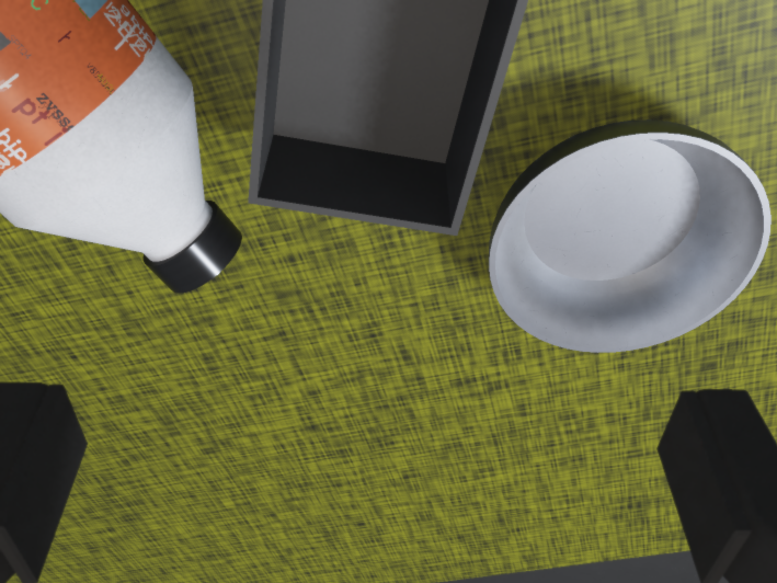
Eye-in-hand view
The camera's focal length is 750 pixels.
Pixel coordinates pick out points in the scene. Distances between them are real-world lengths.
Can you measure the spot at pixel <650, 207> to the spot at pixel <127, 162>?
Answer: About 17.9 centimeters
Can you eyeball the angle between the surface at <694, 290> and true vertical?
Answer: About 23 deg
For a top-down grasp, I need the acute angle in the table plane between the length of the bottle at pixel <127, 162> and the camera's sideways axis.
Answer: About 60 deg
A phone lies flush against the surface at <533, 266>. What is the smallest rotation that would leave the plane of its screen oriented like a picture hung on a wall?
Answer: About 50 deg
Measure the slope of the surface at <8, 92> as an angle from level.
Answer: About 21 deg
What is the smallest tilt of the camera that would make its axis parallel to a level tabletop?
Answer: About 49 deg
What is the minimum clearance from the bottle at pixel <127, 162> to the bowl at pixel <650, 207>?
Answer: About 8.3 centimeters
